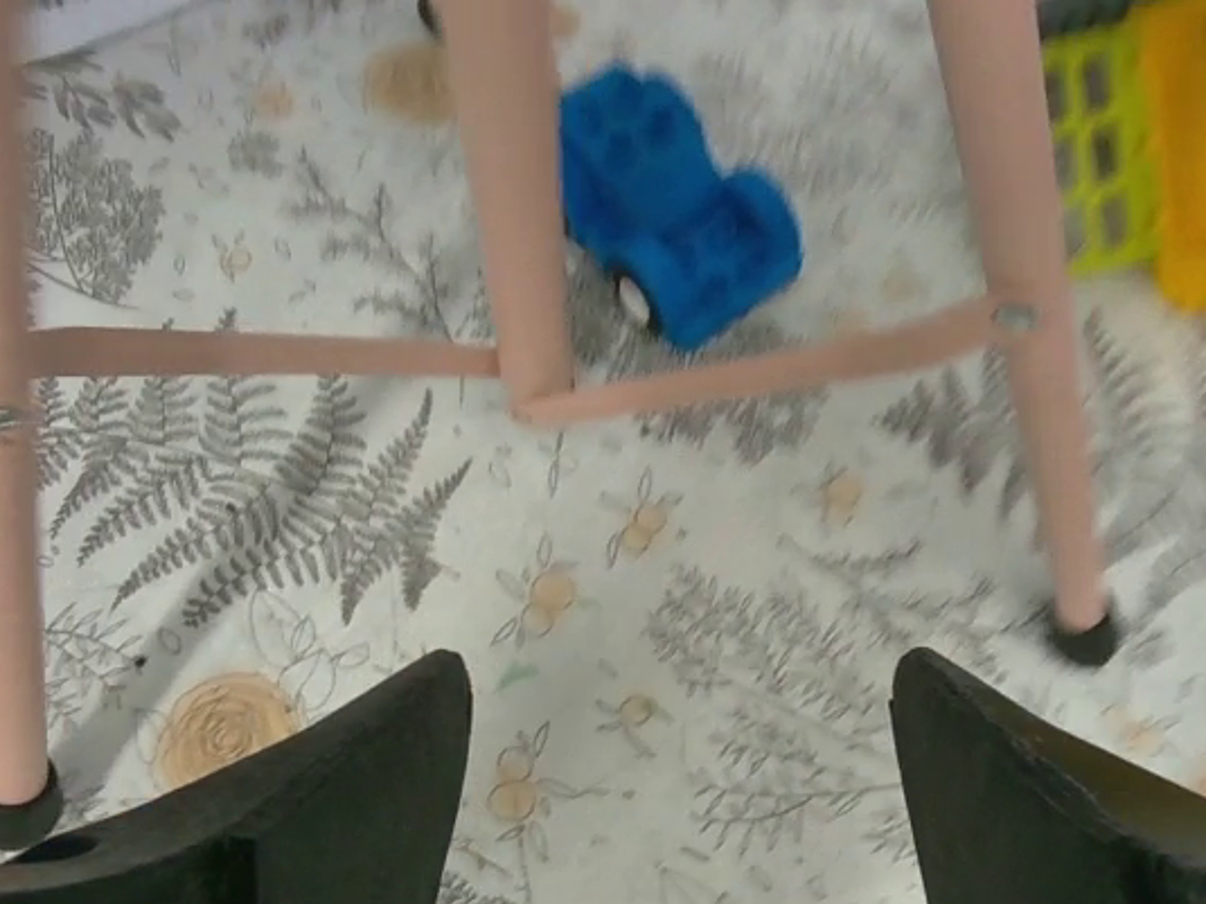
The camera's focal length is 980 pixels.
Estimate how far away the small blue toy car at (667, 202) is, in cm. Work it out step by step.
Physical size ≈ 8.9 cm
Endpoints: (580, 84), (747, 311)
Size in pixels = √((747 - 580)² + (311 - 84)²) = 282 px
Depth = focal length × physical size / size in pixels = 980 × 8.9 / 282 = 30.9 cm
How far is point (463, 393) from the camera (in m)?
0.309
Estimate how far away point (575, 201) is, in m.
0.309
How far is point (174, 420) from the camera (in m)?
0.301
